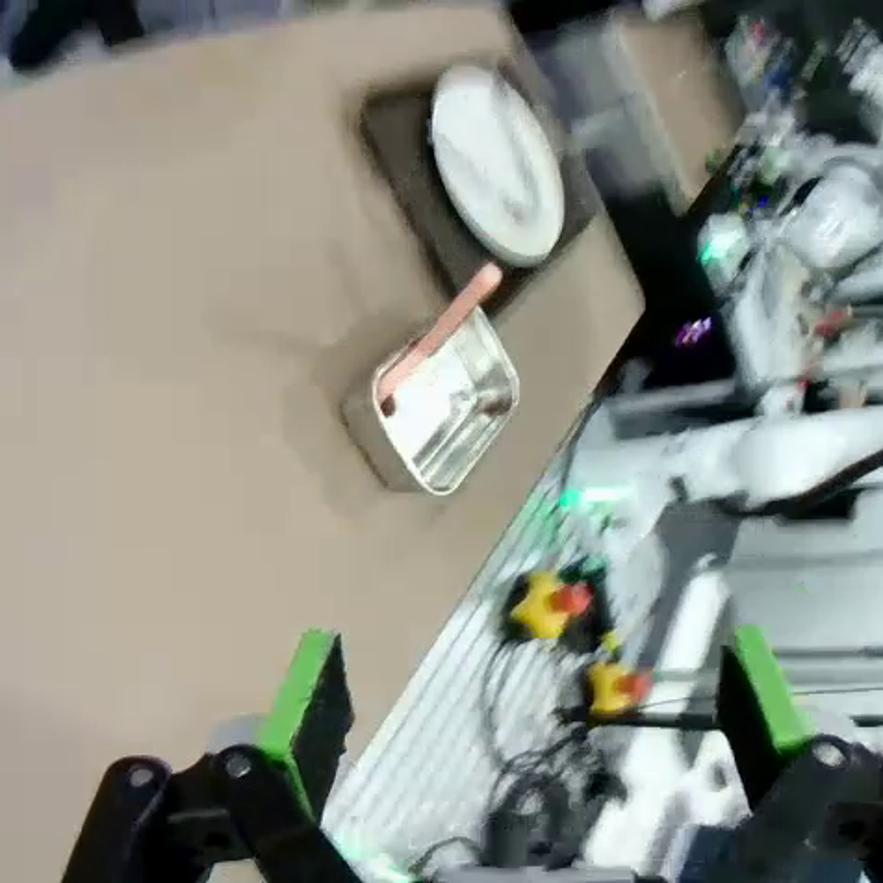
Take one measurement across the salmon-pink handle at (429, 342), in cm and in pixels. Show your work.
True size ≈ 14.8 cm
Edges: (379, 402), (495, 265)
Size in the image = √((495 − 379)² + (402 − 265)²) = 180 px
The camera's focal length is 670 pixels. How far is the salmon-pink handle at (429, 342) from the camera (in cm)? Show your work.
Distance = focal length × true size / size in the image = 670 × 14.8 / 180 = 55.1 cm
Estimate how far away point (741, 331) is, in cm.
202.7
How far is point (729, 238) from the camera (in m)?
1.929
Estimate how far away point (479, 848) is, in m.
0.815
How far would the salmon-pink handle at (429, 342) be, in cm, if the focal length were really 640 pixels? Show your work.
Distance = focal length × true size / size in the image = 640 × 14.8 / 180 = 52.6 cm
